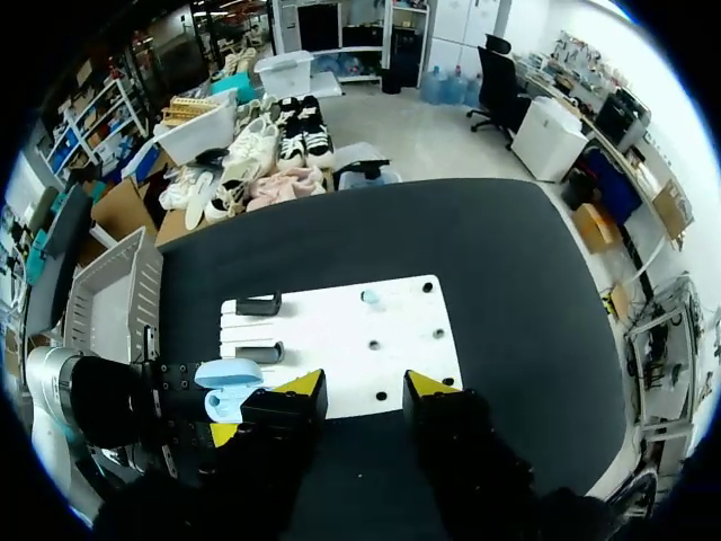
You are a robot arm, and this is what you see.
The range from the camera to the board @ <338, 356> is 26.9 cm.
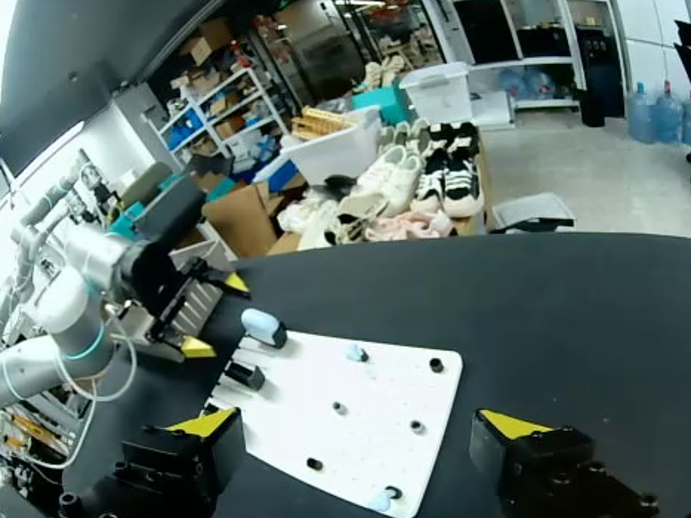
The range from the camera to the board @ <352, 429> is 25.5 cm.
